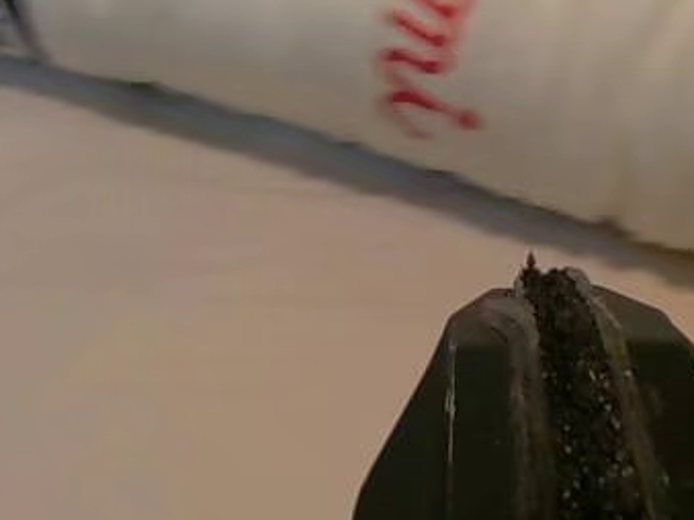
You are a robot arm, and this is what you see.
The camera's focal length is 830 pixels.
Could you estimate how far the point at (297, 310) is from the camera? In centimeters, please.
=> 25.5cm
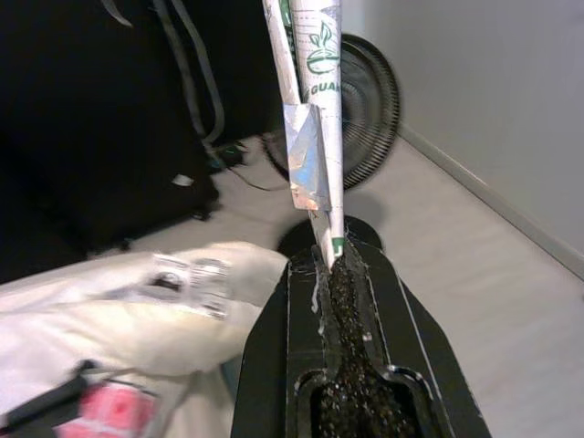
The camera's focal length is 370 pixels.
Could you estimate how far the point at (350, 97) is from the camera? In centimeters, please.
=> 77.5cm
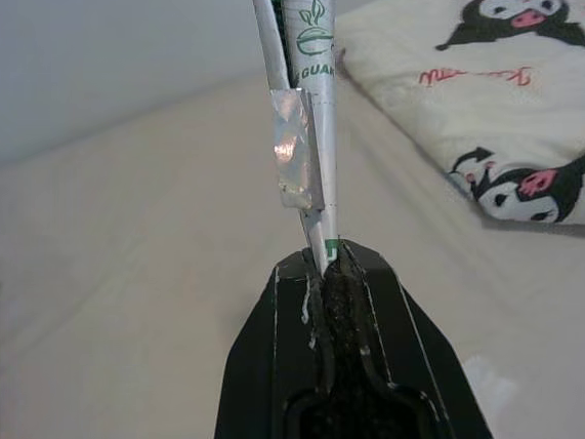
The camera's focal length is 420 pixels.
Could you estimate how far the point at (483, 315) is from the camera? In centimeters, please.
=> 39.8cm
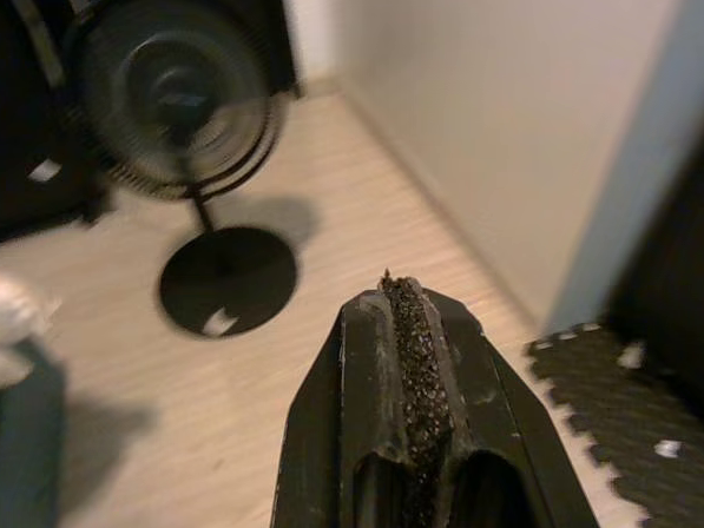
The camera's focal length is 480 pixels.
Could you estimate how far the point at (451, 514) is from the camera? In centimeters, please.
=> 6.4cm
